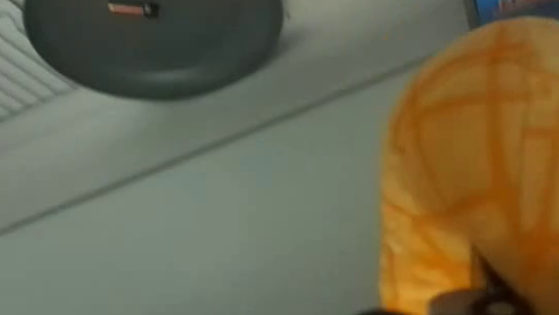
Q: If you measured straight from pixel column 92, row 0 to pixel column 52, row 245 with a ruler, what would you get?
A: about 31.0 cm
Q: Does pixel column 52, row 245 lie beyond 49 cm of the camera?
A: yes
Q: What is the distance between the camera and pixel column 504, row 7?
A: about 62.8 cm
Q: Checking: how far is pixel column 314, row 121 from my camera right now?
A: about 83.4 cm
